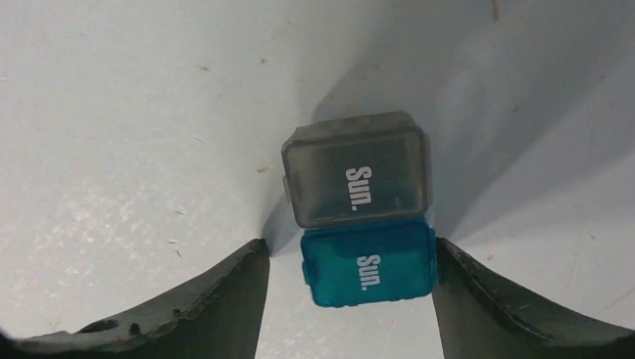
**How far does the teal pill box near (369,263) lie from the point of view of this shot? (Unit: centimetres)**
About 12.4 centimeters

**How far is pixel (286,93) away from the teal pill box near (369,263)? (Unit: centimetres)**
About 5.7 centimeters

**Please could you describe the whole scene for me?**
Two small boxes, one translucent grey and one teal, sit next to each other on a pale surface scattered with small specks. Both are printed with "Sun." in white. Two dark gripper fingers reach in from the bottom, one on either side of the teal box.

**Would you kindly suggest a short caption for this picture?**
Gripper around two small pill boxes

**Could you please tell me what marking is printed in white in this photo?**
The marking reads "Sun." and it appears twice, once on each small box.

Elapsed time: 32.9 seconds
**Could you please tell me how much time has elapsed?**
The elapsed time is 32.9 seconds.

